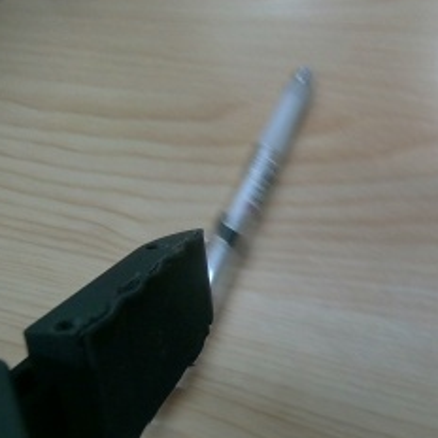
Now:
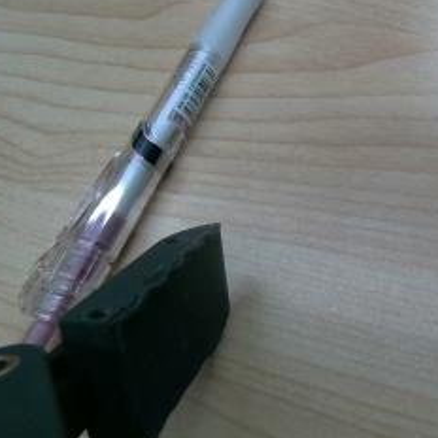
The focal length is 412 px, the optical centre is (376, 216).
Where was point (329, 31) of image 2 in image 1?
[365, 124]
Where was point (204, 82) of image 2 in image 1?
[268, 174]
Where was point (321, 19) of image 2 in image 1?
[358, 114]
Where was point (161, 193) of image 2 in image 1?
[240, 270]
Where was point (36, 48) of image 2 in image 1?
[128, 150]
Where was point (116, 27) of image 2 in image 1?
[190, 128]
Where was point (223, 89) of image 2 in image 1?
[283, 178]
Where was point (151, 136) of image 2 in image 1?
[229, 222]
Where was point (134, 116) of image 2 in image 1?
[212, 204]
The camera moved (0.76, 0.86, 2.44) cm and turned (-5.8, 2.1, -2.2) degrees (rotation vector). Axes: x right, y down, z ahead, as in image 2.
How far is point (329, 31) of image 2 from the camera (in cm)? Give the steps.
In image 1: (365, 124)
Lens distortion: small
Corrected for the turn = (365, 124) rotated by (5.8, -2.1, 2.2) degrees = (354, 78)
Disparity in y = 78 - 31 = 47 px
Pixels from centre = 78 - 216 = -138 px
Depth = (focal length × move down - pixels from centre × move ahead) / disparity = (412 × 0.86 - (-138) × 2.44) / 47 = (354.32 - (-336.72)) / 47 = 691.04 / 47 = 14.7 cm
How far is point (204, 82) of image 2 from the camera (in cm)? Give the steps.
In image 1: (268, 174)
Lens distortion: small
Corrected for the turn = (268, 174) rotated by (5.8, -2.1, 2.2) degrees = (252, 126)
Disparity in x = 252 - 204 = 48 px
Pixels from centre = 252 - 376 = -124 px
Depth = (focal length × move right - pixels from centre × move ahead) / disparity = (412 × 0.76 - (-124) × 2.44) / 48 = (313.12 - (-302.56)) / 48 = 615.68 / 48 = 12.8 cm
